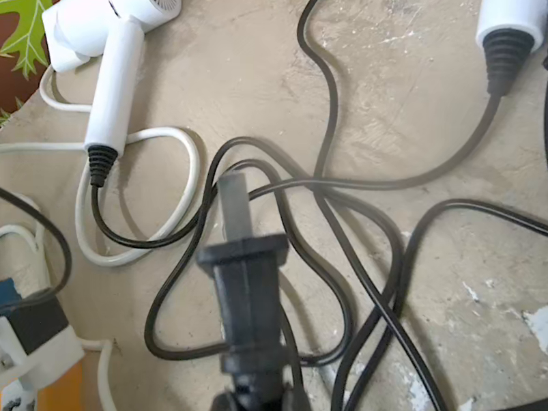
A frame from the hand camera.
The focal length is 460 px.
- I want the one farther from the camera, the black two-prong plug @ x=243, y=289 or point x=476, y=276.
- Point x=476, y=276.
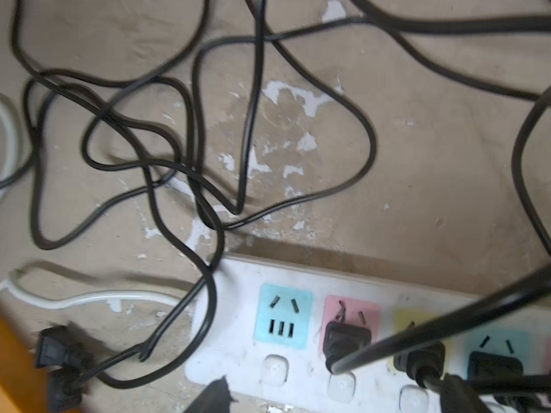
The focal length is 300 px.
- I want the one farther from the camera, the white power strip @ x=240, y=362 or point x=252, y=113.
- Point x=252, y=113.
